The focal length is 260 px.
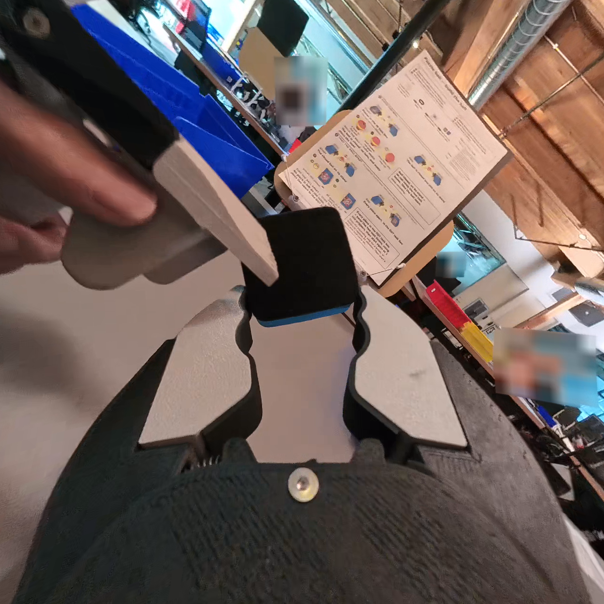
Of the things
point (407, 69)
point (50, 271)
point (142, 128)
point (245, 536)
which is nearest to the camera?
point (245, 536)

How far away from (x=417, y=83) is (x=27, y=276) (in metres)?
0.716

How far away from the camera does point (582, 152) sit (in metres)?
3.270

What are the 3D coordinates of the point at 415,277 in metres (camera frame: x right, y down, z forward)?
(0.940, -0.199, 2.163)

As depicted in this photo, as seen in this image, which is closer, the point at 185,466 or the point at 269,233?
the point at 185,466

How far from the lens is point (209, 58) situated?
75.77 inches

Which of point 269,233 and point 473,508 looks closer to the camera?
point 473,508

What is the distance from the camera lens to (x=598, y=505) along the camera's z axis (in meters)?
2.118

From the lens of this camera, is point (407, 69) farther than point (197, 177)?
Yes

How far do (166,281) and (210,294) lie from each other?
0.533ft

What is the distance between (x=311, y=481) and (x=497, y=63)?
164.33 inches

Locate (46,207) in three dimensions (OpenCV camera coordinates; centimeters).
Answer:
(-10.3, -3.8, 10.5)

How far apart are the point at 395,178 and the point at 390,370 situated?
54.0cm

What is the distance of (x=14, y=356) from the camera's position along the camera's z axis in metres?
0.149

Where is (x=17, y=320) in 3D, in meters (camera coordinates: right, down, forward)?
(-0.177, 0.012, 0.161)

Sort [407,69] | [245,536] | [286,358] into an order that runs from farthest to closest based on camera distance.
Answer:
1. [407,69]
2. [286,358]
3. [245,536]

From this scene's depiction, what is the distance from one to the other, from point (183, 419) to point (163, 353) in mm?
28

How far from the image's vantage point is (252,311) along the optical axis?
11.5cm

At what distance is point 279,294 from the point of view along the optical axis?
0.117 meters

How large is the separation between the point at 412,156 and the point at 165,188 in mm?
580

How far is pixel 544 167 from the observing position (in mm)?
4294

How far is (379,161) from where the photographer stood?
0.518 m

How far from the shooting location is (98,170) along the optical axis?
79mm
